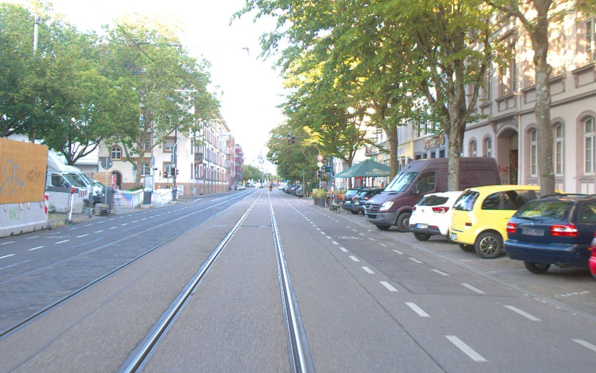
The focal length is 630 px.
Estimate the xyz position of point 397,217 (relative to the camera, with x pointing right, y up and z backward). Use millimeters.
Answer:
(3569, -1049, -22713)

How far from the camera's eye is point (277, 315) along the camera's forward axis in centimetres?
744

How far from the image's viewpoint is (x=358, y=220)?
99.2 ft

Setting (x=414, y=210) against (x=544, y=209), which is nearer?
(x=544, y=209)

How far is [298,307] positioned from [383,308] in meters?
1.10

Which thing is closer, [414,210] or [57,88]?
[414,210]

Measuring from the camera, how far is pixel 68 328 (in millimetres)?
6693

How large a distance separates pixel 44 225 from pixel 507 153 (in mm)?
20359

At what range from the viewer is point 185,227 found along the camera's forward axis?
76.7ft

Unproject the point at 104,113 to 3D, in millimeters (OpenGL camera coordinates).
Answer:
(-14864, 5348, -48085)

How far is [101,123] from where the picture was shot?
135 ft

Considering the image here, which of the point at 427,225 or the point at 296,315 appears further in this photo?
the point at 427,225

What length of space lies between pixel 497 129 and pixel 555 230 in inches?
784

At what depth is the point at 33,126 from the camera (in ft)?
98.3

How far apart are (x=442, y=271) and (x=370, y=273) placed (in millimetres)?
1546

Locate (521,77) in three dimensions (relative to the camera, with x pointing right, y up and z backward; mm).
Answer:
(9479, 4388, -26802)

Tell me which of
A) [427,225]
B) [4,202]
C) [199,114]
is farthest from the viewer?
[199,114]

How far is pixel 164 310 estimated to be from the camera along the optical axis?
7.89 meters

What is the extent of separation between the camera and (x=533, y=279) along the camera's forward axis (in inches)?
442

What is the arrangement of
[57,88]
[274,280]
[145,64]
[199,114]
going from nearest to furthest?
[274,280]
[57,88]
[145,64]
[199,114]

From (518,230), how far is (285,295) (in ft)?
16.9

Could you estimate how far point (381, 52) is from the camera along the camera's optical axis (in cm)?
2175

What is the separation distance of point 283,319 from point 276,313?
0.35 meters
